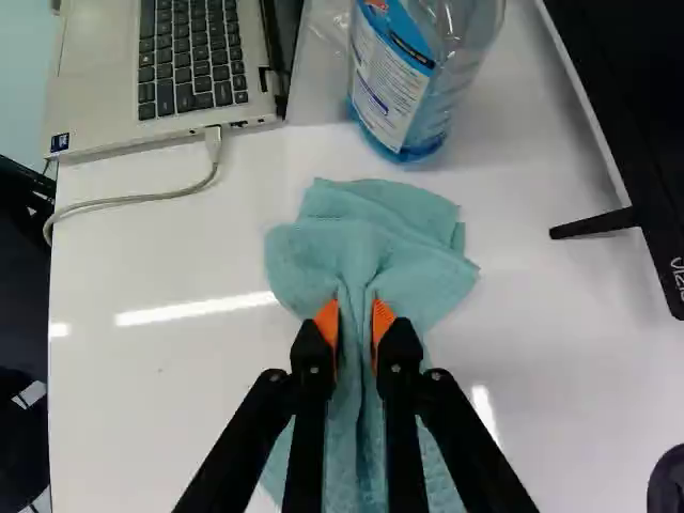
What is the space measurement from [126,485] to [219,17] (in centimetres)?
43.0

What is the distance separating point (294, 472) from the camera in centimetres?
8.5

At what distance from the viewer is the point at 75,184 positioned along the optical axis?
0.23 meters

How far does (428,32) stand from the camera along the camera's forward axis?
0.436 ft

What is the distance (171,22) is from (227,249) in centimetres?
25.4

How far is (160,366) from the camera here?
7.91 inches

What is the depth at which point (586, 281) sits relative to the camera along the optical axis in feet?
0.73

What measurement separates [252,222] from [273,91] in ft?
0.43

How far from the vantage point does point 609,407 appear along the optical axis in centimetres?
20.2

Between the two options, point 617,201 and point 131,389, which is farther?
point 617,201

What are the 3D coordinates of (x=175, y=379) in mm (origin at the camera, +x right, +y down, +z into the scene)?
(-139, 89, 199)

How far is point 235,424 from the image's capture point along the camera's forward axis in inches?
3.97

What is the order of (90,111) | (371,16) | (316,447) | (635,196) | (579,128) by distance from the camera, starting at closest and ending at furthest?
1. (316,447)
2. (371,16)
3. (635,196)
4. (90,111)
5. (579,128)

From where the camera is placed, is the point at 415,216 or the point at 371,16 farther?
the point at 415,216

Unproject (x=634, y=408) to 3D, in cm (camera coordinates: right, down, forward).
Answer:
(23.5, 11.8, 20.3)

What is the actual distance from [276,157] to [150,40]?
0.18m

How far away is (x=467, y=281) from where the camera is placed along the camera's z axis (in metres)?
0.20

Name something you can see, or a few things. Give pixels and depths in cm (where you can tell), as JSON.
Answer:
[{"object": "towel", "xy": [368, 242]}, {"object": "tabletop", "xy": [160, 375], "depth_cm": 19.9}, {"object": "monitor", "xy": [640, 128], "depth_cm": 18.4}, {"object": "cable", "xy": [138, 198]}, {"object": "laptop", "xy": [172, 60], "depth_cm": 24.5}]
